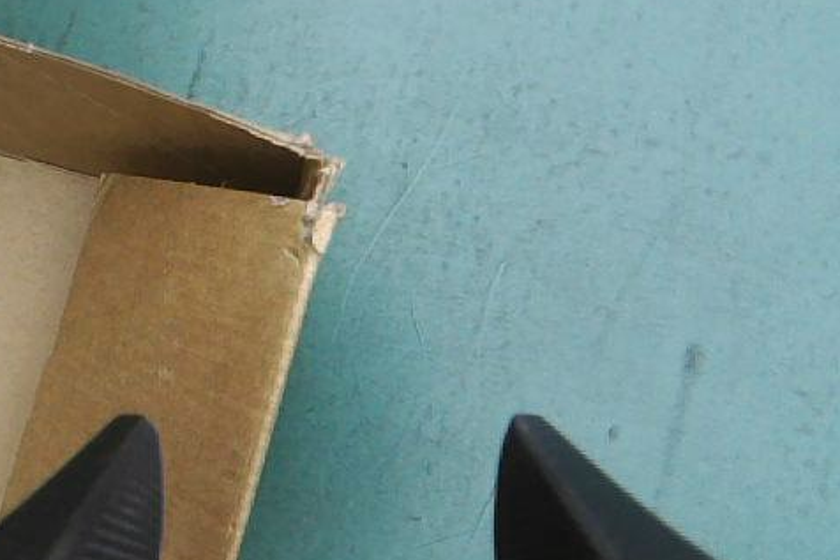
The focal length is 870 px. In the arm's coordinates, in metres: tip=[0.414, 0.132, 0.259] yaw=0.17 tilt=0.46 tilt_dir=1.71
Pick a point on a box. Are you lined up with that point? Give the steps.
Box: at (18, 246)
Spot straight below the gripper: (307, 393)
Gap right in the picture ≈ -0.098 m
Gap up in the picture ≈ 0.047 m
Picture right, in the arm's axes = (cos(yaw), sin(yaw)) = (cos(0.17), sin(0.17)) = (0.986, 0.169)
Picture up, in the arm's axes = (-sin(yaw), cos(yaw)) = (-0.169, 0.986)
Move = gap right × picture right + gap up × picture up = -0.098 × (0.986, 0.169) + 0.047 × (-0.169, 0.986) = (-0.105, 0.030) m
Target = tip + move = (0.414, 0.132) + (-0.105, 0.030) = (0.309, 0.162) m
Distance to move = √((-0.105)² + 0.030²) = 0.109 m
Lined up (within 0.02 m)? 0.109 ≥ 0.02, so no
